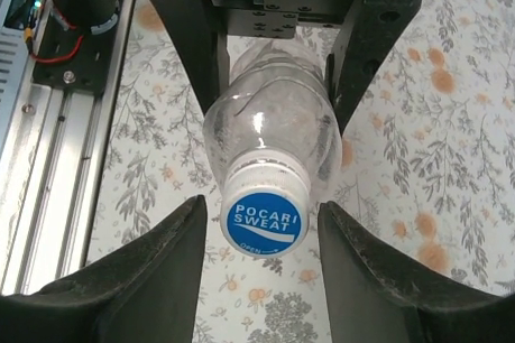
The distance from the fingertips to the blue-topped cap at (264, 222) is 7 mm.
